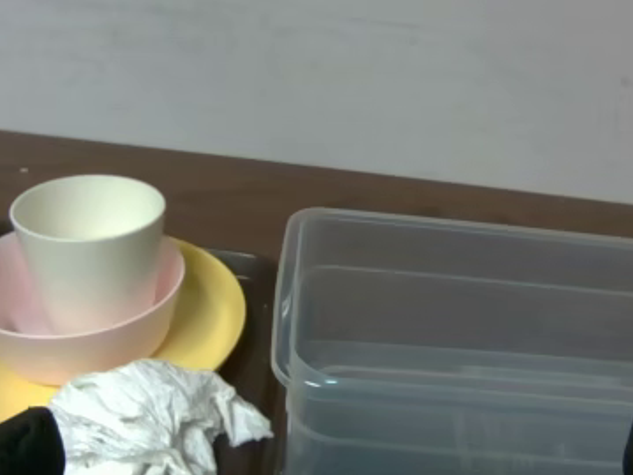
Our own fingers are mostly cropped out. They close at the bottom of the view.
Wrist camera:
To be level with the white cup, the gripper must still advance 8.9 inches.
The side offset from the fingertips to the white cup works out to 5.6 inches to the left.
